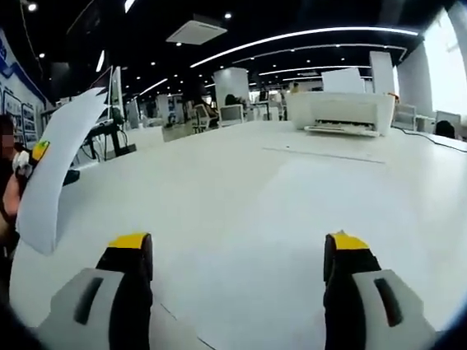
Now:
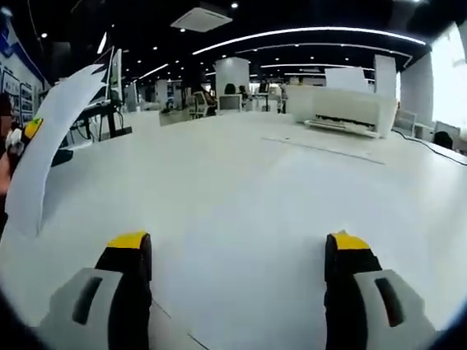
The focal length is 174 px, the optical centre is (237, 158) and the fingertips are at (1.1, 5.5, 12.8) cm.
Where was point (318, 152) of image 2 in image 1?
[318, 157]
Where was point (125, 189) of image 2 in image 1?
[134, 206]
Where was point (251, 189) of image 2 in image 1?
[254, 199]
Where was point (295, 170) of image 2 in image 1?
[296, 177]
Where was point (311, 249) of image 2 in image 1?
[311, 252]
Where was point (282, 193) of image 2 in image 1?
[284, 200]
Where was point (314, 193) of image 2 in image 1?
[314, 199]
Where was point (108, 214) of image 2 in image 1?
[118, 230]
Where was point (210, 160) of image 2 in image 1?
[214, 174]
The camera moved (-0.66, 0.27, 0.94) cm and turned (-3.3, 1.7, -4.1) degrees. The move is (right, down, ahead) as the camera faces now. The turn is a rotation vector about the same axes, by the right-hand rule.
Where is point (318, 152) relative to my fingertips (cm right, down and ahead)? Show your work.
Match in image 1: (318, 157)
Lens distortion: small
Without the rotation = (318, 157) rotated by (3.3, -1.7, 4.1) degrees = (312, 153)
Disparity in x = 312 - 318 = -6 px, too small to triangulate
Depth by eye ≈ 31.0 cm
Right of the camera ≈ 15.6 cm
Down from the camera ≈ -1.0 cm
From the fingertips = (right, down, depth) - fingertips = (15.6, -1.0, 31.0) - (1.1, 5.5, 12.8) = (14.5, -6.5, 18.2) cm
Between the fingers? no
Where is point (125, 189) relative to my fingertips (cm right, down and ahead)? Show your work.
Match in image 1: (134, 206)
Lens distortion: too large to triangulate
Depth by eye ≈ 19.1 cm
Right of the camera ≈ -14.7 cm
Down from the camera ≈ 4.1 cm
From the fingertips = (right, down, depth) - fingertips = (-14.7, 4.1, 19.1) - (1.1, 5.5, 12.8) = (-15.8, -1.4, 6.3) cm
Between the fingers? no
